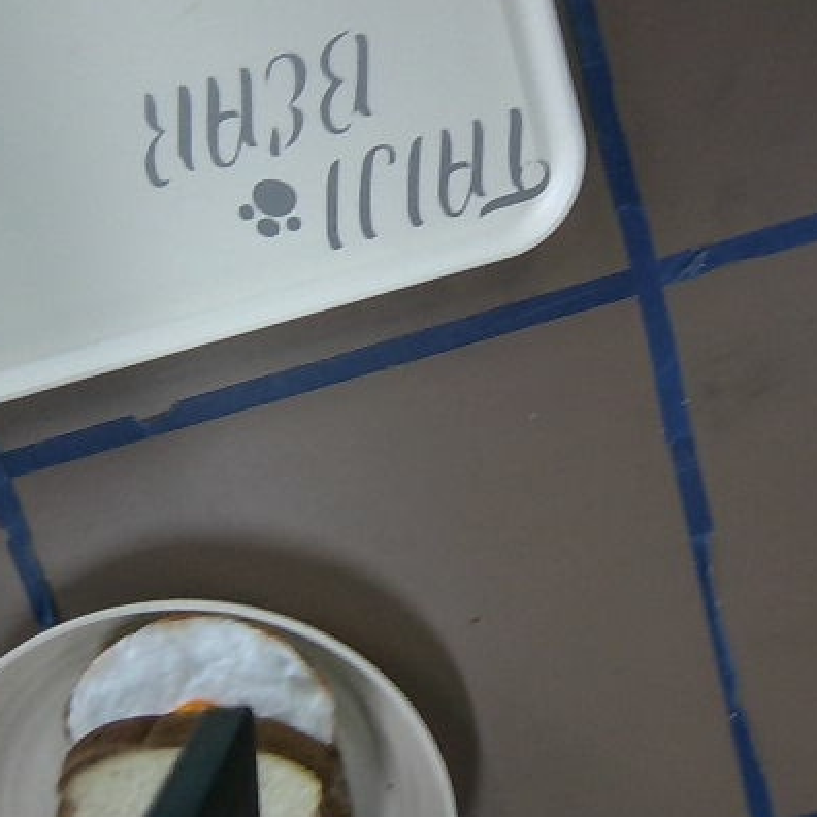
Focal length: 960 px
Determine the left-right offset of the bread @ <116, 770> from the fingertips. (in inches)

Just about 5.1 inches to the left.

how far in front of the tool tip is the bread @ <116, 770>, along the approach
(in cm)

Around 15.1 centimetres forward.

